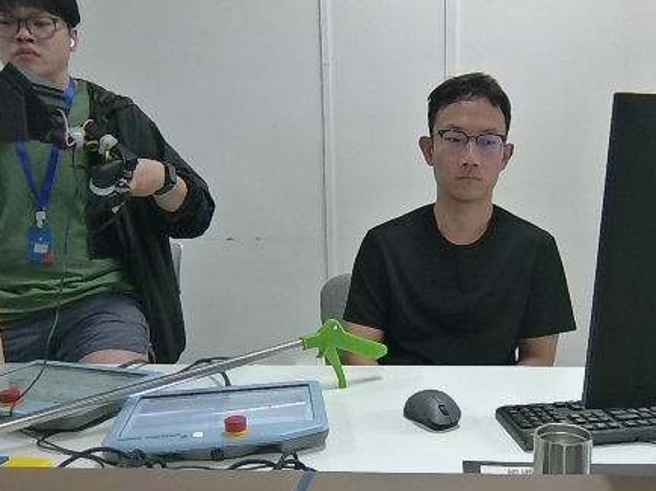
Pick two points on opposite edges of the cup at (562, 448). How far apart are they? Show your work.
Physical span ~ 5.5 cm
Edge pixels: (534, 448), (591, 448)
Span in the image = 591 - 534 = 57 px
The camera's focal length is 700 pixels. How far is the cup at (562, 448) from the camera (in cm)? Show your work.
Distance = focal length * physical span / span in the image = 700 * 5.5 / 57 = 67.5 cm
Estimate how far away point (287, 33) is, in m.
2.425
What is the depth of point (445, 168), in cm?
147.4
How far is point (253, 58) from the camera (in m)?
2.441
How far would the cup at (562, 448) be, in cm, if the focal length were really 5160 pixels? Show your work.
Distance = focal length * physical span / span in the image = 5160 * 5.5 / 57 = 497.9 cm
